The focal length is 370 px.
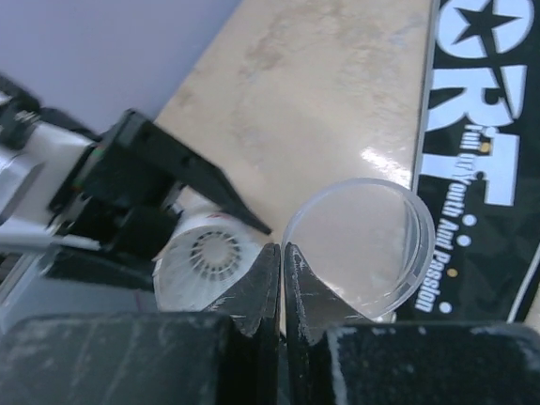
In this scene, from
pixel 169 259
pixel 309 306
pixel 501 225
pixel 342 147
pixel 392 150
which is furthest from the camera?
pixel 342 147

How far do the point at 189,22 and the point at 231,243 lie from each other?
611 mm

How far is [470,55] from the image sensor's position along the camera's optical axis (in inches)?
17.43

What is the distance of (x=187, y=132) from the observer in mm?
709

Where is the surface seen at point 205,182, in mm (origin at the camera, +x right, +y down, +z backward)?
(-44, -14, -258)

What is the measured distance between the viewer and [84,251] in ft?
0.77

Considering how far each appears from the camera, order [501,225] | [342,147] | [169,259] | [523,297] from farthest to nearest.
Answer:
[342,147] → [501,225] → [523,297] → [169,259]

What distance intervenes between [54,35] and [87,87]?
99 mm

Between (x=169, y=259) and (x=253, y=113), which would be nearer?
(x=169, y=259)

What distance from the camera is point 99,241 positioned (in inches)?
10.66

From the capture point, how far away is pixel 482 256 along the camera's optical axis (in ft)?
1.25

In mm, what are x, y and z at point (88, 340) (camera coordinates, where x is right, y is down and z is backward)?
(-16, 12, -33)

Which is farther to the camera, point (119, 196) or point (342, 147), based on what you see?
point (342, 147)

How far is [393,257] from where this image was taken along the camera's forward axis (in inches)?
6.59

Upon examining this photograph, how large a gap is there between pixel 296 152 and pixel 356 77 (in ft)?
0.47

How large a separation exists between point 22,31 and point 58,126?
42.1 cm

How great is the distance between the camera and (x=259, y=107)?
2.063 ft

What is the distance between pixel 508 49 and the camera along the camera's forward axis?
42.3 centimetres

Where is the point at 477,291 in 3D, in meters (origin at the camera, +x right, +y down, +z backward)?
(0.216, 0.093, -0.371)

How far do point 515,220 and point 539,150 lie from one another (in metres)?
0.08

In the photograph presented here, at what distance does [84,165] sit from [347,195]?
0.549 feet

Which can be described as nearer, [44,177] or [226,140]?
[44,177]

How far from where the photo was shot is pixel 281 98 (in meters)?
0.61
